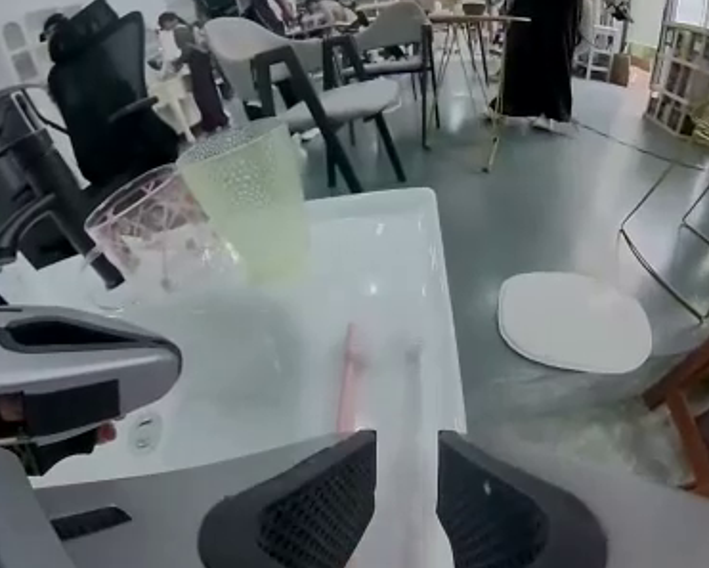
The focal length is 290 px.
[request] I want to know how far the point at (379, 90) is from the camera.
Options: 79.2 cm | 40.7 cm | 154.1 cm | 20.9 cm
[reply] 79.2 cm
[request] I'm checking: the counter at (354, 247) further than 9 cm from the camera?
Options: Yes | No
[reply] Yes
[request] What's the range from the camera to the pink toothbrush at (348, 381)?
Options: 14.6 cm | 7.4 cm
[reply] 14.6 cm
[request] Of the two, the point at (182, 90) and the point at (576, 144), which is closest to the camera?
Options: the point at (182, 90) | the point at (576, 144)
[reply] the point at (576, 144)
